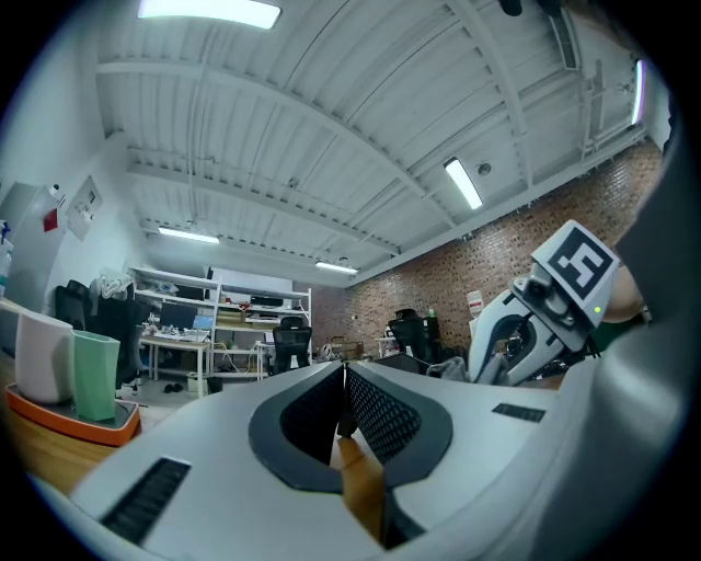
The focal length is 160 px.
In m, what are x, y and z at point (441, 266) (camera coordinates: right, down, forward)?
(1.886, -0.263, 3.135)

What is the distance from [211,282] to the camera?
7.693ft

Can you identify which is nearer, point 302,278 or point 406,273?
point 406,273

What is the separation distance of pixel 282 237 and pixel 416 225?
2779 millimetres

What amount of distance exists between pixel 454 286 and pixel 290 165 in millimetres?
3351

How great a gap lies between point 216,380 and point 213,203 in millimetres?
2597

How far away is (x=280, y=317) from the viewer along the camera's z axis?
3097mm

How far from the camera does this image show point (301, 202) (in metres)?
2.403

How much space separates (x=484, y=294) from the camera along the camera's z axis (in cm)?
242.8

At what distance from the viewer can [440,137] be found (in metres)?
1.480

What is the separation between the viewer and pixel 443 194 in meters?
2.359

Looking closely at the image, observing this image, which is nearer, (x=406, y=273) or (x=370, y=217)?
(x=370, y=217)

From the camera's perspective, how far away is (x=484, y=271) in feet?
8.139

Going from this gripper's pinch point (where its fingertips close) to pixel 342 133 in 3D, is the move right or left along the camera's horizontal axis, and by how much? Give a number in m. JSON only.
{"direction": "left", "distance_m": 0.086}

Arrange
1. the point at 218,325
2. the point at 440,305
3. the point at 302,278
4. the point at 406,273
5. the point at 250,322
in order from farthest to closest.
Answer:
1. the point at 302,278
2. the point at 406,273
3. the point at 440,305
4. the point at 250,322
5. the point at 218,325

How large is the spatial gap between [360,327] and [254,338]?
284.6 centimetres

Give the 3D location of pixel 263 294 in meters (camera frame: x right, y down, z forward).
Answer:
(-1.726, 0.292, 3.075)

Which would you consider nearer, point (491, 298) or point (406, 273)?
point (491, 298)

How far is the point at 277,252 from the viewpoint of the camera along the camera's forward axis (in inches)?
139.91

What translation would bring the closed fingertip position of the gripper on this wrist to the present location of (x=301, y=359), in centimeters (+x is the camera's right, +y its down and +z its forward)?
(-60.5, 94.5, 178.0)

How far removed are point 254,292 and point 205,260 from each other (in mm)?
1436

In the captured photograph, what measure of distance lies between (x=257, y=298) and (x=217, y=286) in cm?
77.3

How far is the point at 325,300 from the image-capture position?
580.6cm

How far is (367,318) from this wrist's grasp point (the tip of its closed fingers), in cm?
455.8

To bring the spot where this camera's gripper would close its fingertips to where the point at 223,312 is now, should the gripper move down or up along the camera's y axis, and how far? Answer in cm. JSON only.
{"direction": "down", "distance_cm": 51.3}

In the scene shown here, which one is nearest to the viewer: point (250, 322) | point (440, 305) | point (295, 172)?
point (295, 172)

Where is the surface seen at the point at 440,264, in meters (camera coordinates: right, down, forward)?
(1.878, -0.310, 3.163)
